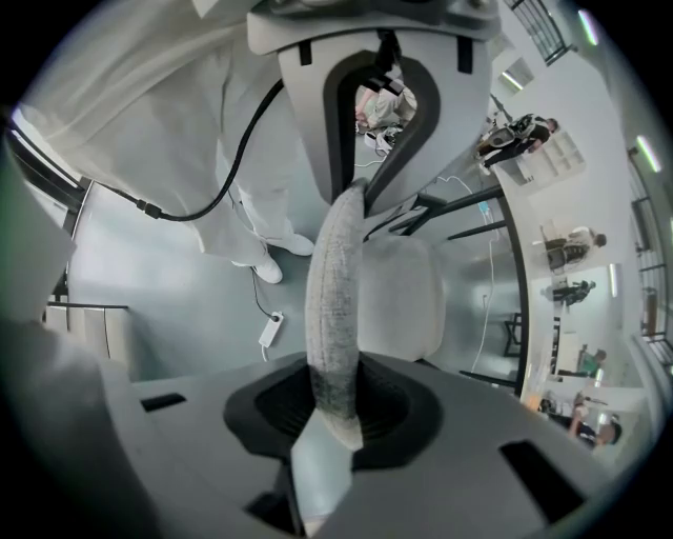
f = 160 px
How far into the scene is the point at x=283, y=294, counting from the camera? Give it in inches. 32.8
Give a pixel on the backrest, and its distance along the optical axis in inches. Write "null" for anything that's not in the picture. x=339, y=283, 3.2 in
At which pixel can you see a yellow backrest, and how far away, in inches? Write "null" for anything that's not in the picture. null
